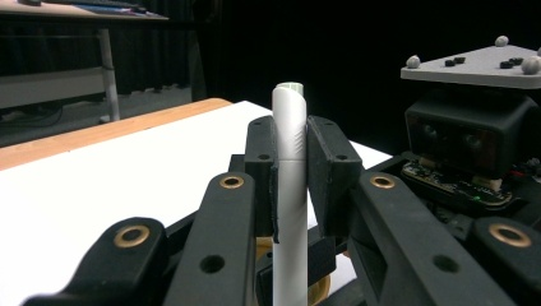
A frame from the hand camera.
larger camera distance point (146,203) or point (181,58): point (181,58)
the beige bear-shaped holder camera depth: no beige bear-shaped holder in view
